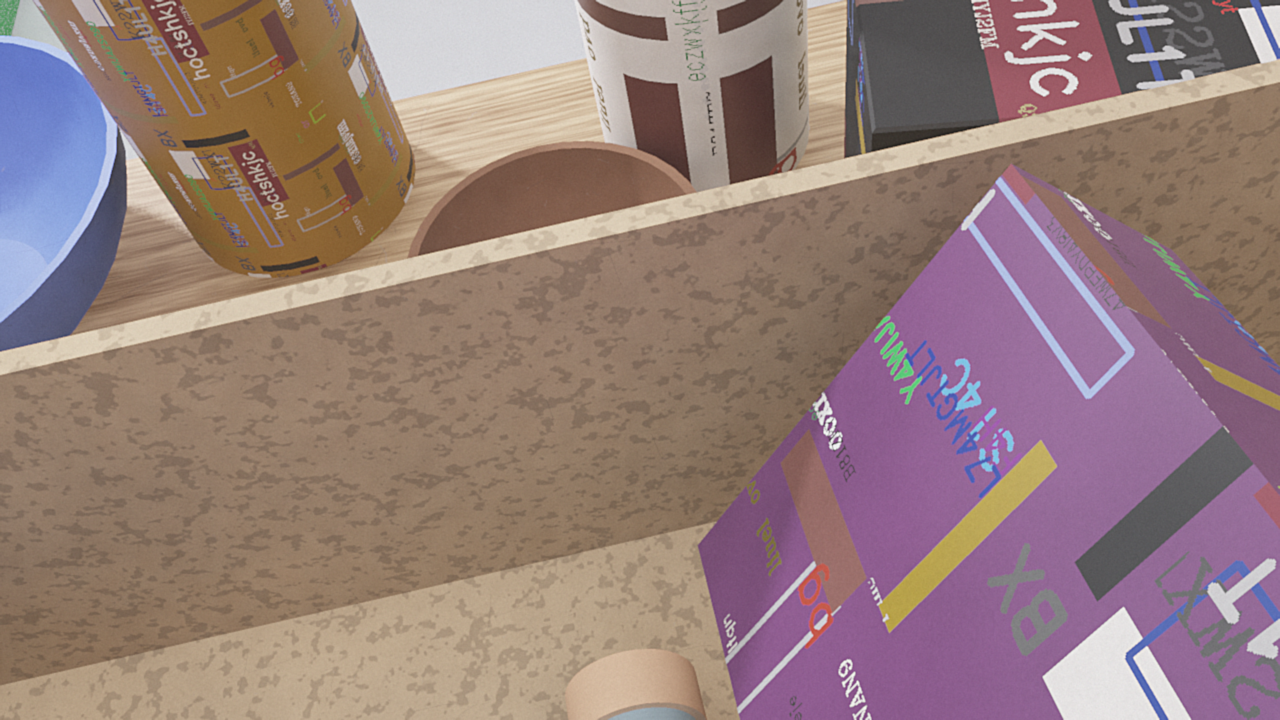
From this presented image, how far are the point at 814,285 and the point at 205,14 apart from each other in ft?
0.571

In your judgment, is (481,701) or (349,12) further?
(349,12)

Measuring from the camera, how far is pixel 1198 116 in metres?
0.207

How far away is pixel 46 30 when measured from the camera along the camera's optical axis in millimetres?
1668

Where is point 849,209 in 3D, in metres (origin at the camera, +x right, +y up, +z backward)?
(0.039, 0.028, -0.210)

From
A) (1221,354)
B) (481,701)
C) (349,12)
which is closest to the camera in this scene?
(1221,354)

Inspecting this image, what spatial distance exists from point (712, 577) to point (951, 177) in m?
0.087

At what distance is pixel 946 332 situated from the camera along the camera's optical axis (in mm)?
178

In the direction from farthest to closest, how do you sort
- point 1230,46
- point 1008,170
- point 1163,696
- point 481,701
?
point 481,701, point 1230,46, point 1008,170, point 1163,696

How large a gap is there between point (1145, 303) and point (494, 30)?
1466 millimetres

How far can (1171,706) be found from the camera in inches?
4.90

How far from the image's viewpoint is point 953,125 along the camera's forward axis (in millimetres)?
243

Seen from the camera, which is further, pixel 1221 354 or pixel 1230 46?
pixel 1230 46

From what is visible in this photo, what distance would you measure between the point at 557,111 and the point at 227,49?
0.132 m

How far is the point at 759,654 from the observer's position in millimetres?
193

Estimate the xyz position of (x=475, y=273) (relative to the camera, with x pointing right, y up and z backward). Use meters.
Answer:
(-0.030, 0.016, -0.206)

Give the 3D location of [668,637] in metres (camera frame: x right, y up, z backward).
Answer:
(0.007, -0.069, -0.282)

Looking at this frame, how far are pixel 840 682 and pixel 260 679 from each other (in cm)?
17.6

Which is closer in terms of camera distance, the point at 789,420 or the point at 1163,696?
the point at 1163,696

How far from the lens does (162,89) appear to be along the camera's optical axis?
30.3 cm

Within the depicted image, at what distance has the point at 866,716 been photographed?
0.544 feet

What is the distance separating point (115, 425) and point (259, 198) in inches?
5.18

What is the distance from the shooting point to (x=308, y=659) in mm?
291
